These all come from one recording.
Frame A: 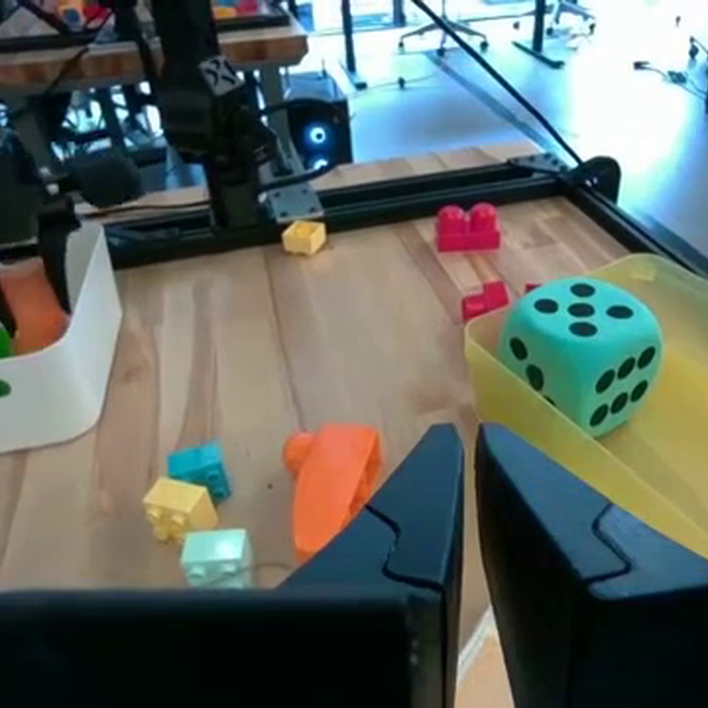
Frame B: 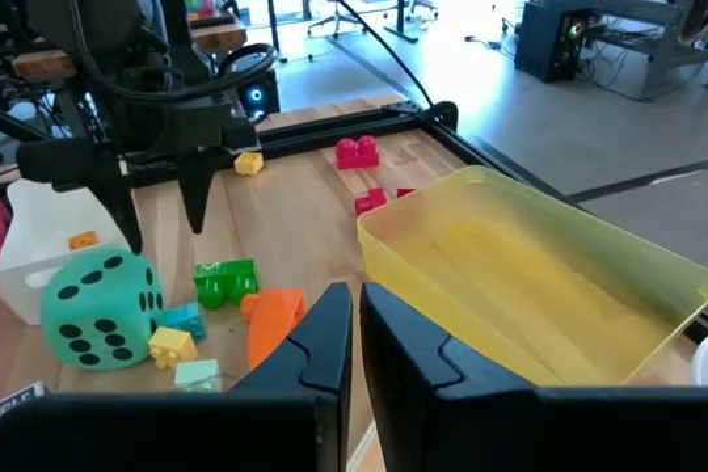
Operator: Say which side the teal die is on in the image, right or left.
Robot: Left
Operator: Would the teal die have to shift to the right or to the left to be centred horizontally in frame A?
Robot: Left
